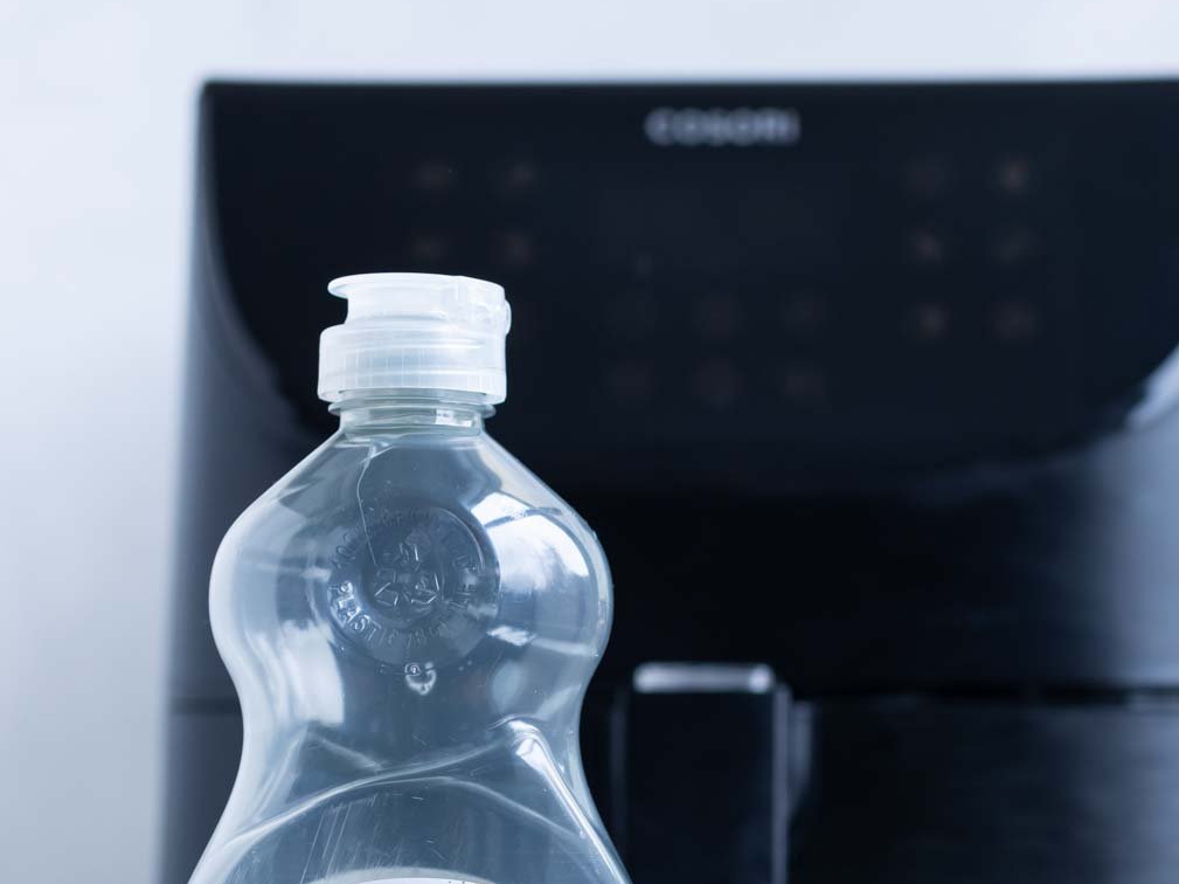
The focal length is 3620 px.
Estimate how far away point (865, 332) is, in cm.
88.3
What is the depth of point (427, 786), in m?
0.644
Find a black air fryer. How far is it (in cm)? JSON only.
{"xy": [837, 553], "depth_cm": 87.3}
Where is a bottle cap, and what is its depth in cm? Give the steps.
Location: (417, 337)
Edges: (323, 340), (510, 329)
Span in pixels = √((510 - 323)² + (340 - 329)²) = 187 px
Actual span ≈ 3.3 cm
Depth = focal length × actual span / span in pixels = 3620 × 3.3 / 187 = 63.9 cm
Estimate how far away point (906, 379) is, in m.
0.879
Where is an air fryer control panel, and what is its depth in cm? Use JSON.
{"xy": [753, 259], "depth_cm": 89.1}
